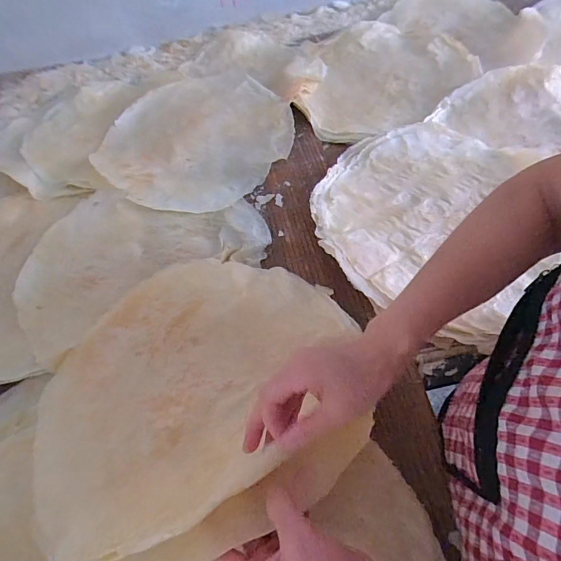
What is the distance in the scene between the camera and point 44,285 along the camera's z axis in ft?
1.694

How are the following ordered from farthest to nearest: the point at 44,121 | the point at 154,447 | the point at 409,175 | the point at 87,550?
the point at 44,121, the point at 409,175, the point at 154,447, the point at 87,550

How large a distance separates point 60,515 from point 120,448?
0.236 feet

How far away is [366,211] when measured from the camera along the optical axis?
55.2cm

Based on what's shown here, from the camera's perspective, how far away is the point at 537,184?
0.310m

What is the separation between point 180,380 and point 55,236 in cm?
32.0

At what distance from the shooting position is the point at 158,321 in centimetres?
47.1

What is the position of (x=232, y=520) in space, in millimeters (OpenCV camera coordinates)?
(-35, 175, 272)

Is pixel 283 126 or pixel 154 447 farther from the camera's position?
pixel 283 126

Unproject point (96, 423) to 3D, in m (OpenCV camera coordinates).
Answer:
(-0.199, 0.154, 0.402)

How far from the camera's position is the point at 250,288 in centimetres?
49.1

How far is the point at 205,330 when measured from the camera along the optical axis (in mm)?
463

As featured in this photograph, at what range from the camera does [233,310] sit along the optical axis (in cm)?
47.6

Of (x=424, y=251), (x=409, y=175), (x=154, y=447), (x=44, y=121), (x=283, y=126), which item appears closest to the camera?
(x=154, y=447)

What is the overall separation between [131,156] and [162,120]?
0.327 ft

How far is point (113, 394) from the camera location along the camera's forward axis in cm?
42.0

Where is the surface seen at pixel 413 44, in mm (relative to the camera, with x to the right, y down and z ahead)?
(277, -491, 775)

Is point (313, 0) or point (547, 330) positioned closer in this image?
point (547, 330)

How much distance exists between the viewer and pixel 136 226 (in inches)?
22.09

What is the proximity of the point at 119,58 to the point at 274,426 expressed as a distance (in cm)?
89.3

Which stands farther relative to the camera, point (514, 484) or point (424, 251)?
point (424, 251)

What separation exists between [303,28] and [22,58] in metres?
0.623
